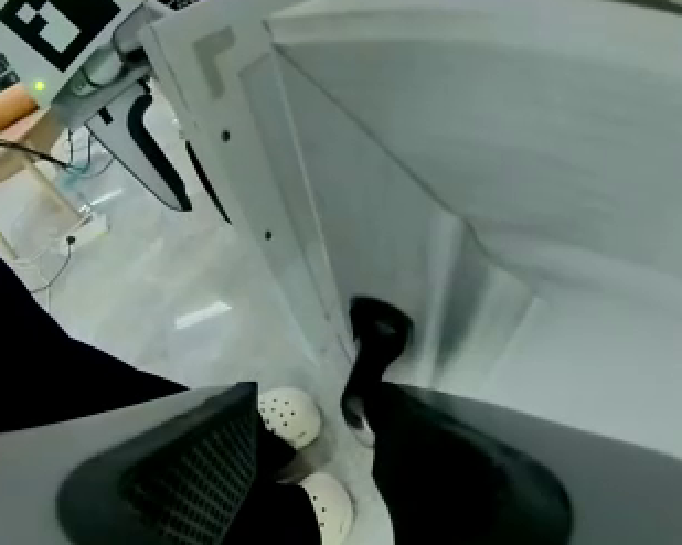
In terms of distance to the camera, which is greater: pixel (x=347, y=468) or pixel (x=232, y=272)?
pixel (x=232, y=272)
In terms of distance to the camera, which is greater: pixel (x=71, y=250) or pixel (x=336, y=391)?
pixel (x=71, y=250)
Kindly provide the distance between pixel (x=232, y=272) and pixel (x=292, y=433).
approximately 0.51m
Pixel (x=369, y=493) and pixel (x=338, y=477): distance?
approximately 0.06m
